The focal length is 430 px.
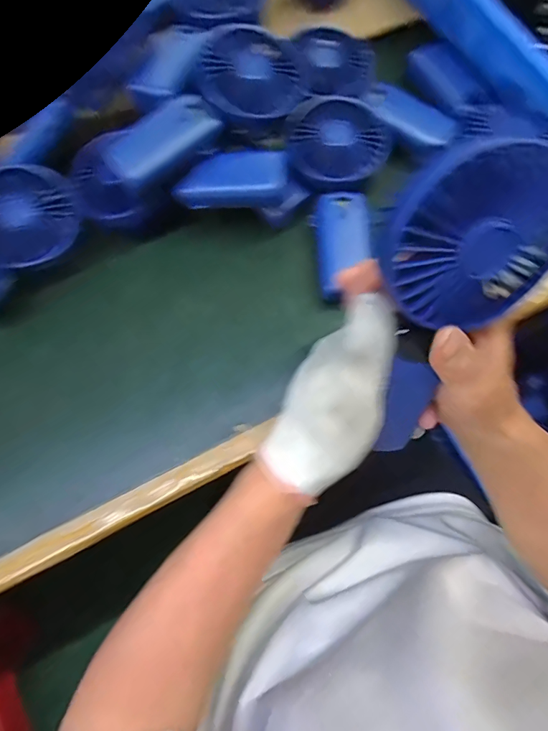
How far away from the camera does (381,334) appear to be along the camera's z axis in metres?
0.221

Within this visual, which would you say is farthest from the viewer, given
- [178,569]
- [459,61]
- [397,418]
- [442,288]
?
[459,61]

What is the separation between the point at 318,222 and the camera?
0.373 m

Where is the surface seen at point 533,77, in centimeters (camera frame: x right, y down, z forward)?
(22.3, -24.7, 36.5)

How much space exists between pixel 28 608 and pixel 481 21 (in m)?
1.258

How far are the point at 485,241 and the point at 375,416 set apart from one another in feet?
0.326

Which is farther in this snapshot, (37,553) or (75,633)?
(75,633)

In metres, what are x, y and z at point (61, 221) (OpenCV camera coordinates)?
(-0.179, -0.121, 0.358)

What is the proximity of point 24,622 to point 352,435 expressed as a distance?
3.466ft

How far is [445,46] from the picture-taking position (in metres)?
0.422

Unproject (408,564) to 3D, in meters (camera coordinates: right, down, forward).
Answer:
(0.115, 0.169, 0.362)

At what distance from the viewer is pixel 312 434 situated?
0.769ft

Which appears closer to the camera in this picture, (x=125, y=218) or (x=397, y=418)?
(x=397, y=418)

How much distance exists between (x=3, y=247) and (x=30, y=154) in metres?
0.086

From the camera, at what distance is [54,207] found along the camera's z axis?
1.173 ft

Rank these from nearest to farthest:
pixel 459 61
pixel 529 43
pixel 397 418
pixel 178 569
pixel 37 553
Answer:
pixel 178 569, pixel 397 418, pixel 37 553, pixel 529 43, pixel 459 61

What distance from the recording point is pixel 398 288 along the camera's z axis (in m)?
0.203

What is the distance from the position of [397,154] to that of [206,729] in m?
0.460

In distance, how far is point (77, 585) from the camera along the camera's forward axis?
3.422 ft

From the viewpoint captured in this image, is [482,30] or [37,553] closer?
[37,553]

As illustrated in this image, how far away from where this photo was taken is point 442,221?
182 mm

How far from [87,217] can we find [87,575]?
100.7cm

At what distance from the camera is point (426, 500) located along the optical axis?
440 mm
